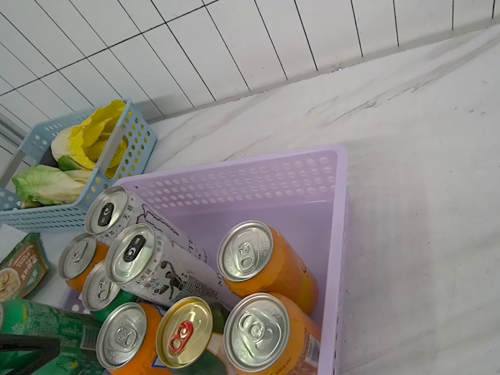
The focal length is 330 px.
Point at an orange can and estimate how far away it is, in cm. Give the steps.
Position in the image: (273, 335)
Edges: (224, 339), (319, 348)
Span in pixels = √((319 - 224)² + (348 - 339)²) = 95 px
Actual span ≈ 7.4 cm
Depth = focal length × actual span / span in pixels = 330 × 7.4 / 95 = 25.7 cm
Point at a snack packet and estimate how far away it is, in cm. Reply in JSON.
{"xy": [21, 270], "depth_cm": 58.6}
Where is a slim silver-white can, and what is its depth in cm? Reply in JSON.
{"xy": [155, 270], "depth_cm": 28.2}
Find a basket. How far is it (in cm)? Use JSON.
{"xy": [60, 217], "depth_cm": 54.3}
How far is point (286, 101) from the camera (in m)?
0.544
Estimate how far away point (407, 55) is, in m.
0.486
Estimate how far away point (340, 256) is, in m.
0.284
